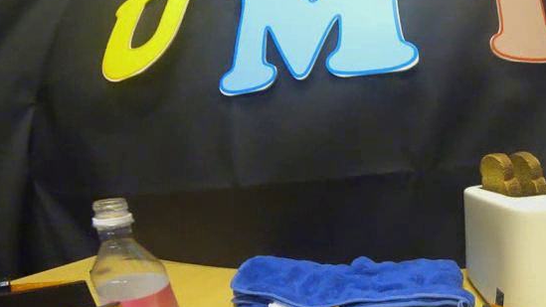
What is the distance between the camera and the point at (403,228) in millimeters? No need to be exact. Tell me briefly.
Roughly 475 millimeters from the viewpoint.
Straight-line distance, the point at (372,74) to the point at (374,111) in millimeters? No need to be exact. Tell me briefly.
Roughly 72 millimeters in a straight line.
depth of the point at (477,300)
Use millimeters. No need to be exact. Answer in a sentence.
It's 308 millimeters away.
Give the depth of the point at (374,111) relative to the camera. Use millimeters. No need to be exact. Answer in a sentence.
It's 488 millimeters away.
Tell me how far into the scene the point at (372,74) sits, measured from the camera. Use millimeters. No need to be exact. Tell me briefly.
About 486 millimeters from the camera.
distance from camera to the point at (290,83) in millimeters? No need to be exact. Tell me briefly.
Around 541 millimeters.
